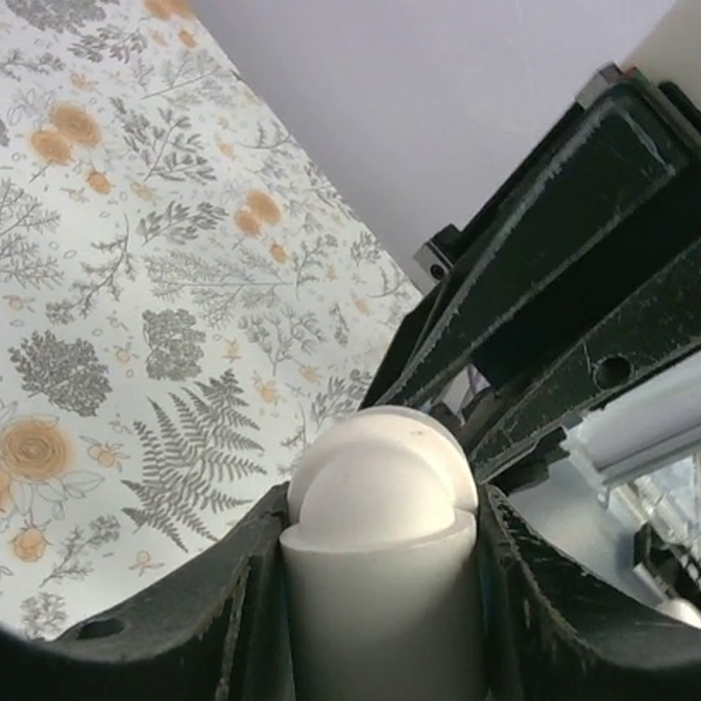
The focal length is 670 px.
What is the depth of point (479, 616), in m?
0.115
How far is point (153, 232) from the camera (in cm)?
53.7
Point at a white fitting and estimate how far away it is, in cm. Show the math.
Position in the image: (377, 544)
Endpoints: (286, 577), (476, 568)
Apparent span = sqrt((476 - 286)^2 + (577 - 568)^2) = 190 px
Real span ≈ 3.2 cm
Distance = focal length * real span / apparent span = 670 * 3.2 / 190 = 11.3 cm
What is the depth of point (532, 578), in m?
0.098
